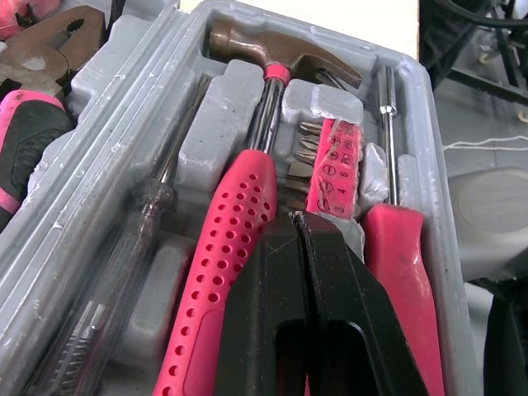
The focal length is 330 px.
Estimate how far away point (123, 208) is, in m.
0.100
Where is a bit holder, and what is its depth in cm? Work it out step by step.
Position in the image: (334, 157)
Opposite edges: (314, 164), (358, 171)
Size in the image = sqrt((358 - 314)^2 + (171 - 164)^2) = 45 px
Real size ≈ 1.7 cm
Depth = focal length * real size / size in the image = 330 * 1.7 / 45 = 12.5 cm
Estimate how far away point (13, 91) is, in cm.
10.3
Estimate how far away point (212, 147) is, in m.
0.114
